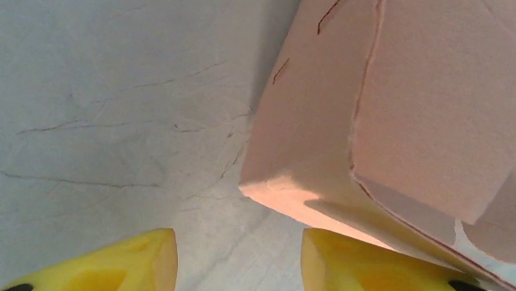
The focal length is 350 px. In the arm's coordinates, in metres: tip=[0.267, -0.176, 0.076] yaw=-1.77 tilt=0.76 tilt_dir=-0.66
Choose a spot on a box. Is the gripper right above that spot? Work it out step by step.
Box: pixel (389, 141)
Spot straight below the gripper: (183, 228)
Error right in the picture ≈ 0.013 m
Error up in the picture ≈ 0.024 m
Picture right, in the arm's axes = (cos(yaw), sin(yaw)) = (cos(-1.77), sin(-1.77)) = (-0.198, -0.980)
Picture up, in the arm's axes = (-sin(yaw), cos(yaw)) = (0.980, -0.198)
Move = error right × picture right + error up × picture up = 0.013 × (-0.198, -0.980) + 0.024 × (0.980, -0.198) = (0.021, -0.017) m
New position = tip + move = (0.267, -0.176) + (0.021, -0.017) = (0.288, -0.193) m
Length of the move = √(0.021² + (-0.017)²) = 0.027 m
Lined up (within 0.02 m)? 0.027 ≥ 0.02, so no
